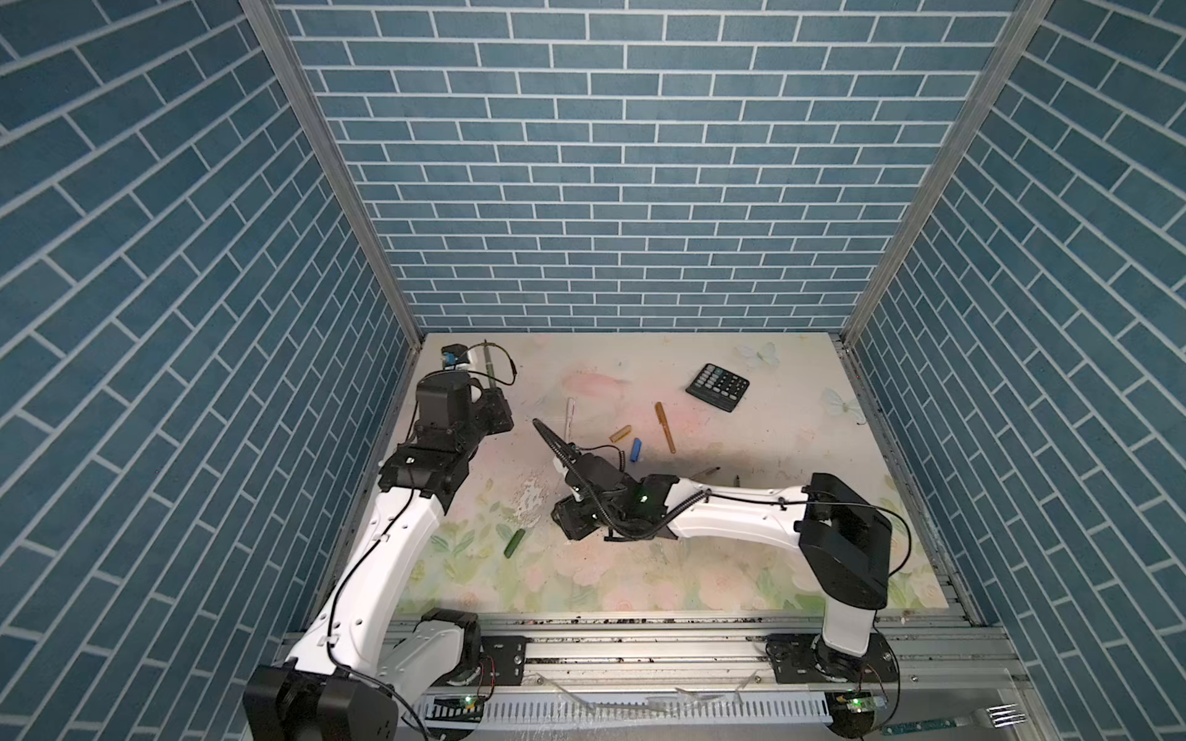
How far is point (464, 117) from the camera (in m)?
0.841
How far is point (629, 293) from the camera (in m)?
1.164
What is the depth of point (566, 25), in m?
0.735
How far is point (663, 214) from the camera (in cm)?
99.2
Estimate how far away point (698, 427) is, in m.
1.063
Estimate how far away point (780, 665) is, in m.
0.743
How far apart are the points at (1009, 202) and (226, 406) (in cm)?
128.1
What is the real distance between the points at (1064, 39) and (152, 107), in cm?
125.5
